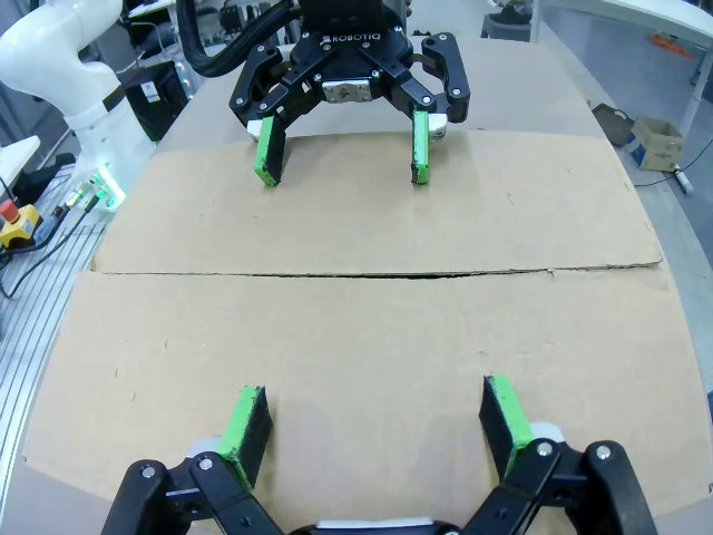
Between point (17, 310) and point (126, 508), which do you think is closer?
point (126, 508)

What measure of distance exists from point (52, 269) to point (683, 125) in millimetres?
2290

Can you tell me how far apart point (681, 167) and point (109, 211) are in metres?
2.257

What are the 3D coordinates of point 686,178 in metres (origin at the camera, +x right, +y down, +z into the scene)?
(1.594, -0.478, 1.438)

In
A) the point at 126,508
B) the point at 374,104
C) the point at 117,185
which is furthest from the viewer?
the point at 117,185

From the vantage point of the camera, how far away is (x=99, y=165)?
0.570 metres

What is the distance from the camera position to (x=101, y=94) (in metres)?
0.494

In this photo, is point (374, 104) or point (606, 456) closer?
point (606, 456)

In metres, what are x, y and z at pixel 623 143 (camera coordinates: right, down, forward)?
(1.280, -0.647, 1.568)

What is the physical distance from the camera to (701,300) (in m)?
1.135

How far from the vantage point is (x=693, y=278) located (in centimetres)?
118.8

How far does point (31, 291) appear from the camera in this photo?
55.6 cm

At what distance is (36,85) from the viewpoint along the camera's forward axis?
1.297 ft

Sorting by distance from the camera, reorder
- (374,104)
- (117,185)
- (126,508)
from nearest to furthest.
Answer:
(126,508), (374,104), (117,185)

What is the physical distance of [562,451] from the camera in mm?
92

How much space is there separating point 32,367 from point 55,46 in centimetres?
47.5

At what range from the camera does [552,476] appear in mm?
87

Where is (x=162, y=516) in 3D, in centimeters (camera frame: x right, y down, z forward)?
(-5.2, 6.3, 8.4)

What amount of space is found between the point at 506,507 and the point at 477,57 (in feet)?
2.117

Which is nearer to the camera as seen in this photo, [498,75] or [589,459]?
[589,459]

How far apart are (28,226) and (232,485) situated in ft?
2.785

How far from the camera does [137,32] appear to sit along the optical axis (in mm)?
2116

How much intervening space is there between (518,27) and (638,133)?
2.585 ft
